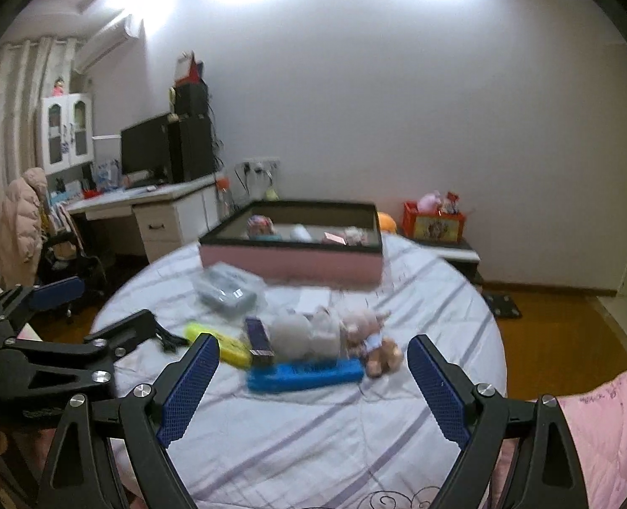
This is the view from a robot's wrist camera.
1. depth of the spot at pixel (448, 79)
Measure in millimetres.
1069
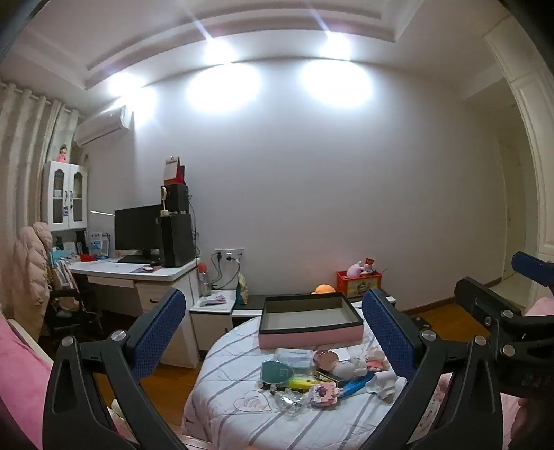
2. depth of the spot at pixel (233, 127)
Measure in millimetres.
1625
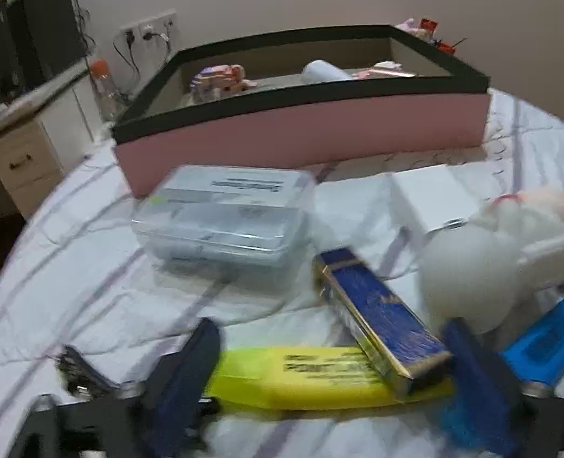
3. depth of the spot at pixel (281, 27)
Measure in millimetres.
1149
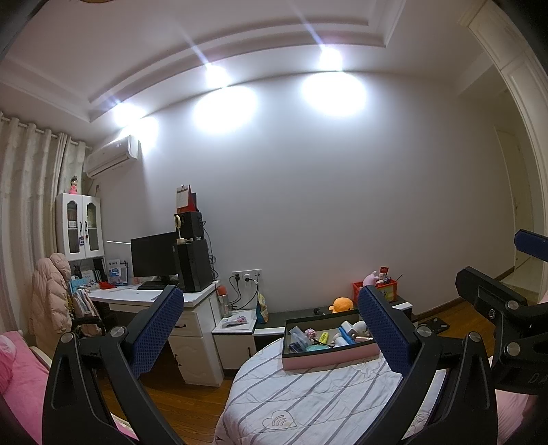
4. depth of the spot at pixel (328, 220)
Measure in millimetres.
1635
